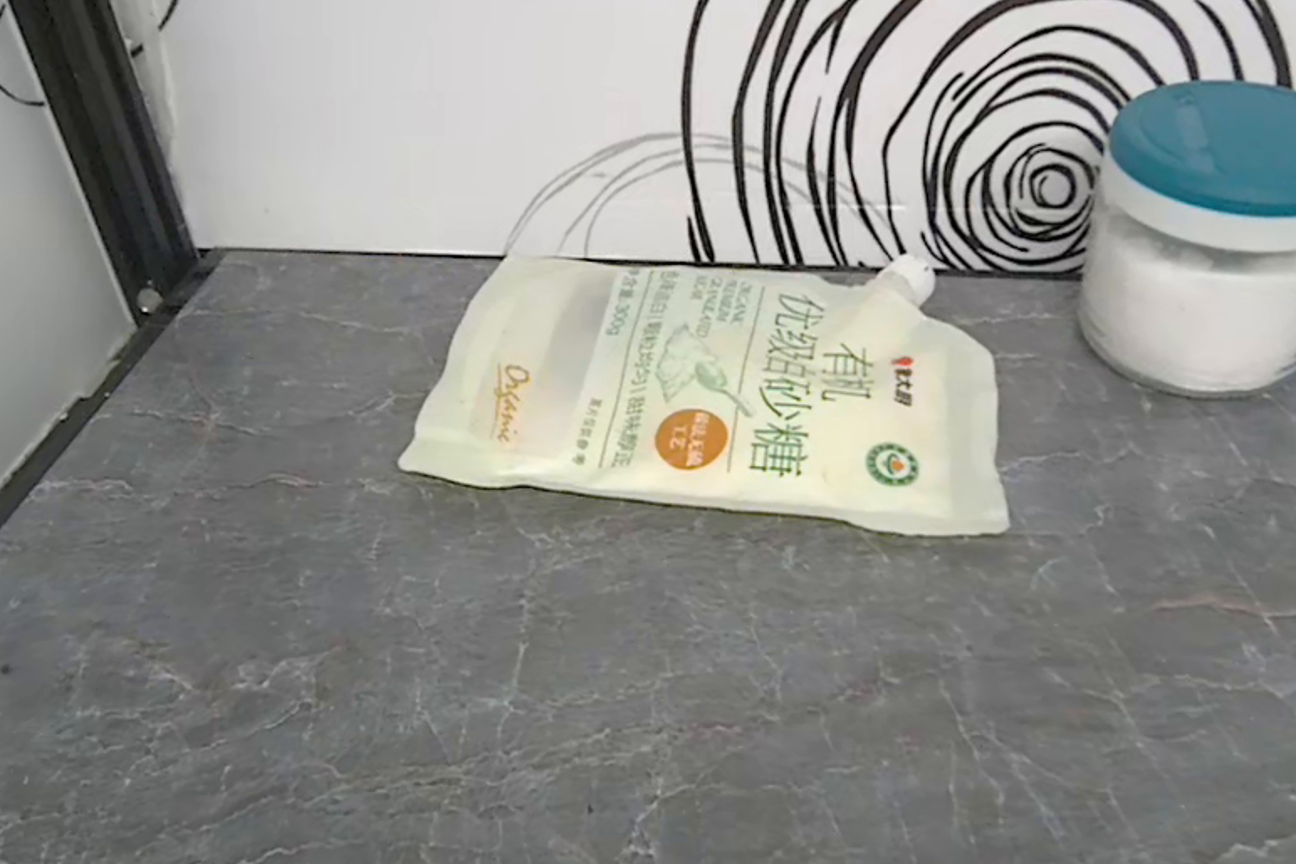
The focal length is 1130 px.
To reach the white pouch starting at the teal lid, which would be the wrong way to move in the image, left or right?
right
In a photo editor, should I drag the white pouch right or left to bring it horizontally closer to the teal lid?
right
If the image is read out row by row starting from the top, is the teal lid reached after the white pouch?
no
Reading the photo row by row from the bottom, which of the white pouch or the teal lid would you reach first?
the white pouch
